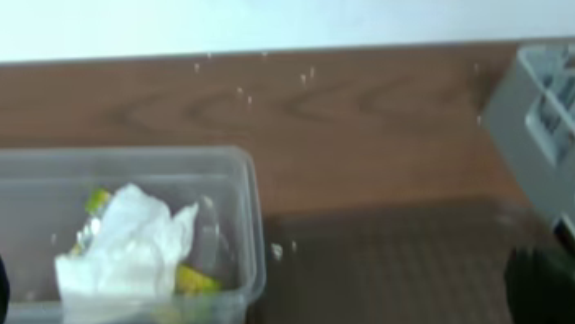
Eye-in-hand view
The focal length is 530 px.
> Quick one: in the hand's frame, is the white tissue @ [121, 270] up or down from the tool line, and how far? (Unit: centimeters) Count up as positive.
-24
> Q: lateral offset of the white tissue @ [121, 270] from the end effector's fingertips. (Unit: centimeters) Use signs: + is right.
-11
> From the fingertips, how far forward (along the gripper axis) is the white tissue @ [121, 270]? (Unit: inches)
9
